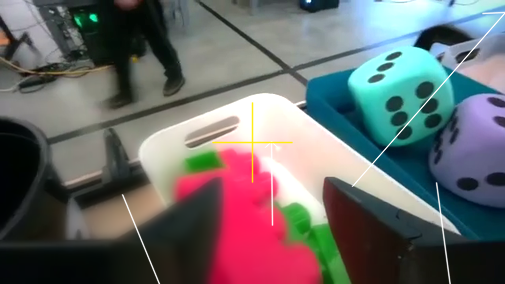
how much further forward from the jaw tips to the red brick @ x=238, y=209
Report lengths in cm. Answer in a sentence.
Measured along the approach axis, the fingertips are short of the red brick @ x=238, y=209 by 4 centimeters.
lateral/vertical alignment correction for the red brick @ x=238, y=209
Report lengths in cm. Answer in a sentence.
The alignment correction needed for the red brick @ x=238, y=209 in the gripper frame is 2 centimeters left and 4 centimeters down.
